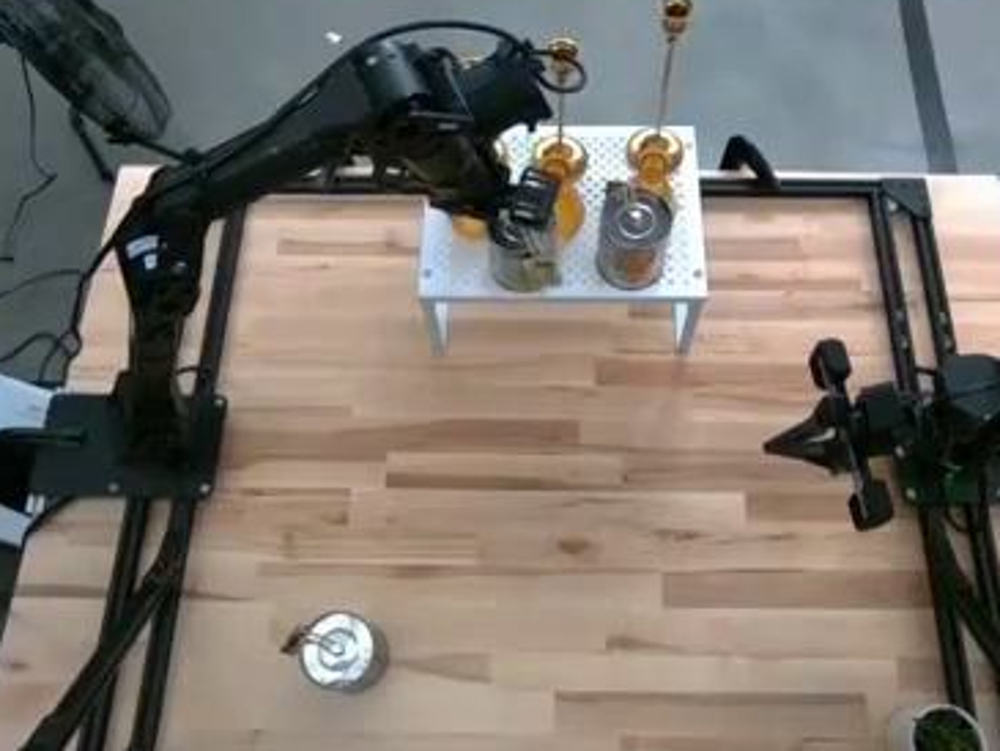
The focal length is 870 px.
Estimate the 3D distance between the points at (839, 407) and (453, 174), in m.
0.444
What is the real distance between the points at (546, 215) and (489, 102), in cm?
13.0
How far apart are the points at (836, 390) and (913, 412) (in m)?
0.075
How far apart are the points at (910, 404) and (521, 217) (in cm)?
42.4
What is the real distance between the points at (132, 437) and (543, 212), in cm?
49.3
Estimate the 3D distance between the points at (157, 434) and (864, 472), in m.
0.719
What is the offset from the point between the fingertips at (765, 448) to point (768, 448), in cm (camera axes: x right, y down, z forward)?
0.1, -0.1, -0.6
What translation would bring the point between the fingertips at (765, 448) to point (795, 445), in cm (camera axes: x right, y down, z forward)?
2.7, -0.4, -1.2
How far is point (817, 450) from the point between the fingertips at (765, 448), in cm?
5.0
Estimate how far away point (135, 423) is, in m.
0.890
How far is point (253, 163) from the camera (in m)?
0.659
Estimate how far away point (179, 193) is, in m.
0.663
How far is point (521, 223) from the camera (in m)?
0.801
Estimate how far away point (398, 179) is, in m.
0.833
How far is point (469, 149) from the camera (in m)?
0.763
